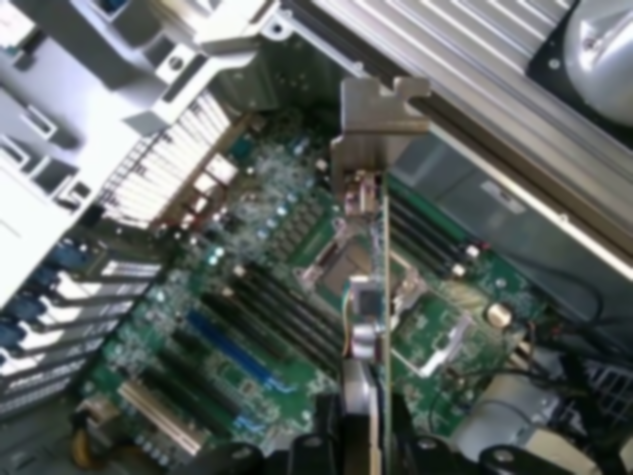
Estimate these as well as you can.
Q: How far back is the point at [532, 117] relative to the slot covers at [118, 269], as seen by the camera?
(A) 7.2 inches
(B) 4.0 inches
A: (B) 4.0 inches
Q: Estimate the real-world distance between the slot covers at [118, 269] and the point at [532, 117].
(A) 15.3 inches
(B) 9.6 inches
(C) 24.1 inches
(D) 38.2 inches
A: (A) 15.3 inches
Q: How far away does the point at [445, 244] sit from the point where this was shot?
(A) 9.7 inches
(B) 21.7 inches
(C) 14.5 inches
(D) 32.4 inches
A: (C) 14.5 inches
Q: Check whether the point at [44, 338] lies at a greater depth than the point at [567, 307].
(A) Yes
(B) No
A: (B) No
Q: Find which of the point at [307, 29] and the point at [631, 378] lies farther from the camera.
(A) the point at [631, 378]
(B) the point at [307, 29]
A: (A) the point at [631, 378]
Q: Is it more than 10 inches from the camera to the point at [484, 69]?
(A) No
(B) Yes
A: (B) Yes
